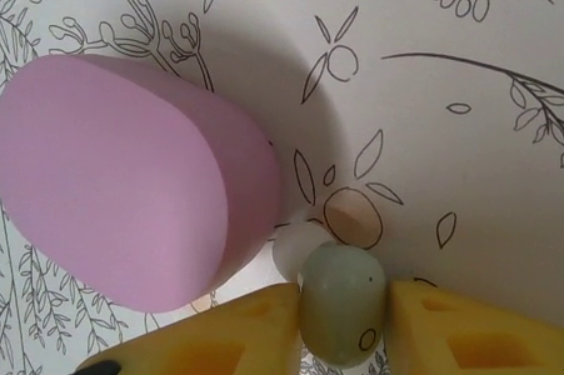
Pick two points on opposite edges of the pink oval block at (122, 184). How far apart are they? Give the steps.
Actual size ≈ 4.3 cm
Edges: (67, 272), (187, 82)
Apparent size = √((187 - 67)² + (272 - 82)²) = 225 px
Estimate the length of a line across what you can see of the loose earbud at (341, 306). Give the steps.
Actual size ≈ 2.2 cm
Edges: (339, 366), (345, 245)
Apparent size = √((345 - 339)² + (366 - 245)²) = 121 px
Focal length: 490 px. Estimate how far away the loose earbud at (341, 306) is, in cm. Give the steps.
Distance from the camera = focal length · actual size / apparent size = 490 · 2.2 / 121 = 8.9 cm
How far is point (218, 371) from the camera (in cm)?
7.1
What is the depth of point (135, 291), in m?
0.086
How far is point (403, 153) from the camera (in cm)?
9.1
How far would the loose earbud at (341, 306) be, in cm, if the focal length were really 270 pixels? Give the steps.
Distance from the camera = focal length · actual size / apparent size = 270 · 2.2 / 121 = 4.9 cm
